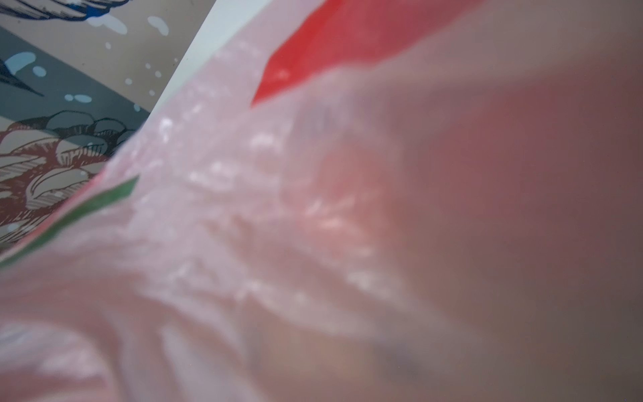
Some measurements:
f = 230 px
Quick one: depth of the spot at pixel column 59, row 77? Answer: 28.1 cm
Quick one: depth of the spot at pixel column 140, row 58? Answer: 33.5 cm
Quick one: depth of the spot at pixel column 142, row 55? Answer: 33.5 cm
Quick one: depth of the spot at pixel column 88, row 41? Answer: 28.8 cm
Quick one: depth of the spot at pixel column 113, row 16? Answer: 29.7 cm
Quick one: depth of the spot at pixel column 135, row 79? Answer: 33.9 cm
